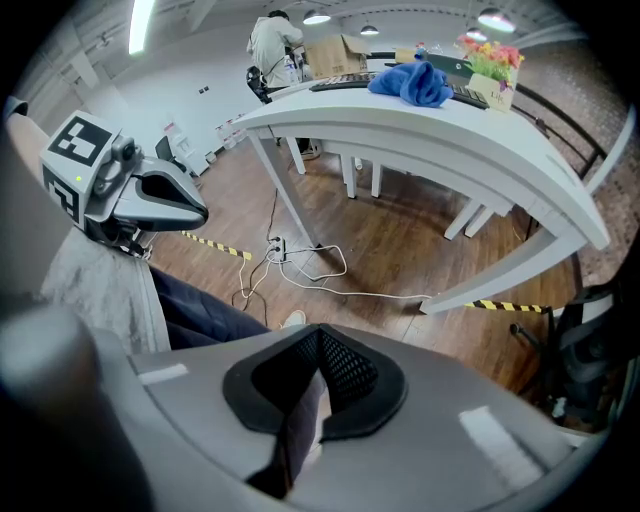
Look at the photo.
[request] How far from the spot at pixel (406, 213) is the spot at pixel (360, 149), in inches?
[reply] I get 31.8 inches.
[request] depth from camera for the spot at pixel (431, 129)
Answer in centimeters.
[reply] That's 12.0 centimeters.
